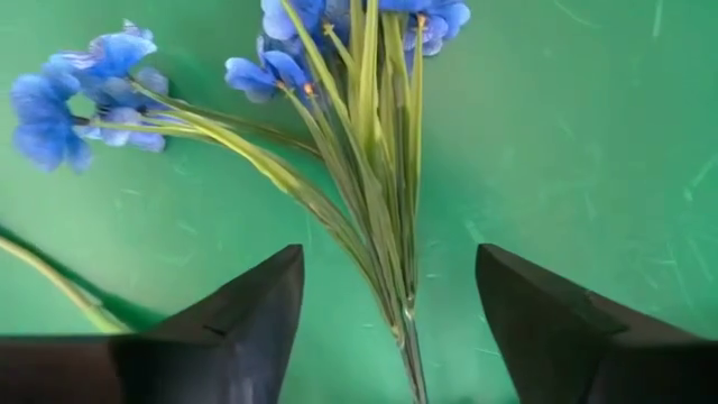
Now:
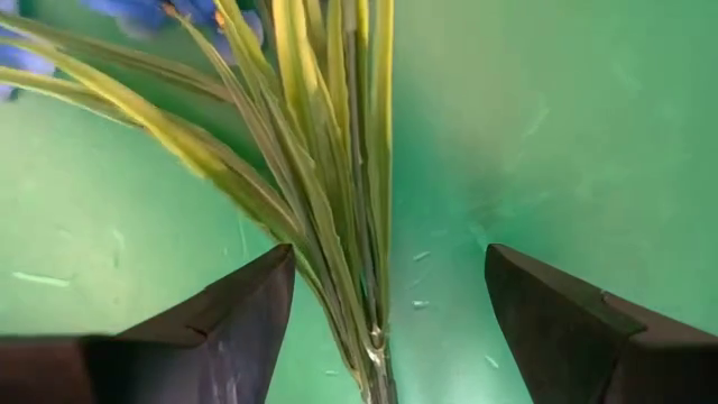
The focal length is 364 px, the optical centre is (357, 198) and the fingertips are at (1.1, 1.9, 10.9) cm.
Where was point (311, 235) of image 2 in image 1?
[364, 232]
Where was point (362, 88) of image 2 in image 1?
[405, 141]
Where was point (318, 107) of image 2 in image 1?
[379, 151]
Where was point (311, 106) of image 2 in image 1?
[376, 151]
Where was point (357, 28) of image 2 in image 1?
[403, 105]
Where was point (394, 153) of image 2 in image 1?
[421, 179]
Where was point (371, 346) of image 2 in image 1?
[407, 307]
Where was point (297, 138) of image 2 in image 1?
[368, 170]
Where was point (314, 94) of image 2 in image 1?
[377, 144]
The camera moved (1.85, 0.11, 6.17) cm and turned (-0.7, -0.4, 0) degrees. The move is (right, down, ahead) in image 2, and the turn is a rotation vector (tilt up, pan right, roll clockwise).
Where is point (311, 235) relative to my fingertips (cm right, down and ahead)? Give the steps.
Same point in image 1: (364, 232)
Lens distortion: small
With the camera's turn undone = (364, 232) rotated by (0.7, 0.4, 0) degrees = (367, 228)
Parallax in x = 367 - 311 = 56 px
Pixels from centre = 367 - 357 = 10 px
Depth = (focal length * move right - pixels from centre * move ahead) / parallax = (364 * 1.85 - 10 * 6.17) / 56 = (673.4 - 61.7) / 56 = 611.7 / 56 = 10.9 cm
Right of the camera = (x - centre x) * depth / focal length = (311 - 357) * 10.9 / 364 = -1.4 cm
Down from the camera = (y - centre y) * depth / focal length = (235 - 198) * 10.9 / 364 = 1.1 cm
From the fingertips = (right, down, depth) - fingertips = (-1.4, 1.1, 10.9) - (1.1, 1.9, 10.9) = (-2.5, -0.8, 0.0) cm
If I closed now, would that point be between the fingertips? maybe
